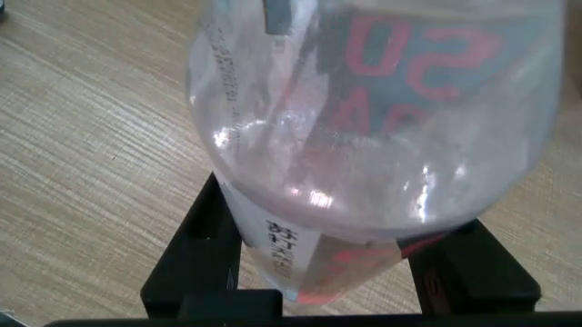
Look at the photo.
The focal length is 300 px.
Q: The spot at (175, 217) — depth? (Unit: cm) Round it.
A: 22
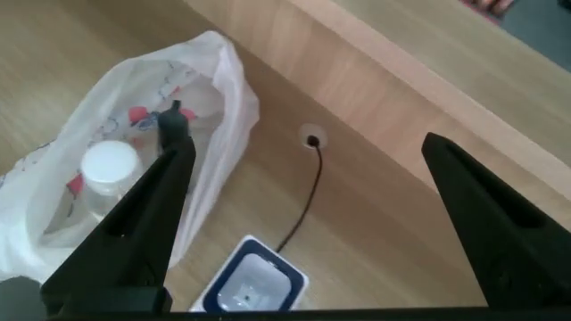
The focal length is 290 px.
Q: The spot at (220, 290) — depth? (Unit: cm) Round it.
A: 34
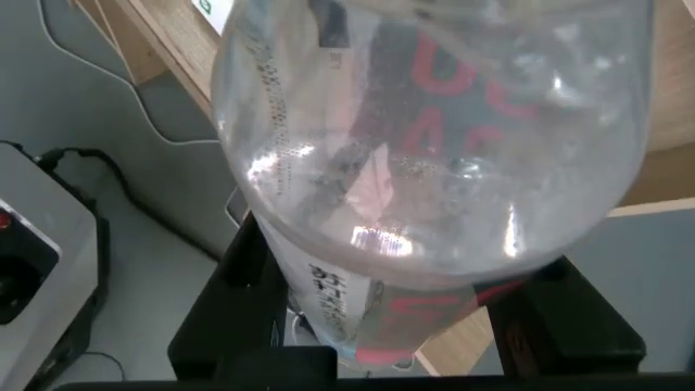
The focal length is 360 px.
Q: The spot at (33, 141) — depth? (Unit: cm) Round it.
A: 84
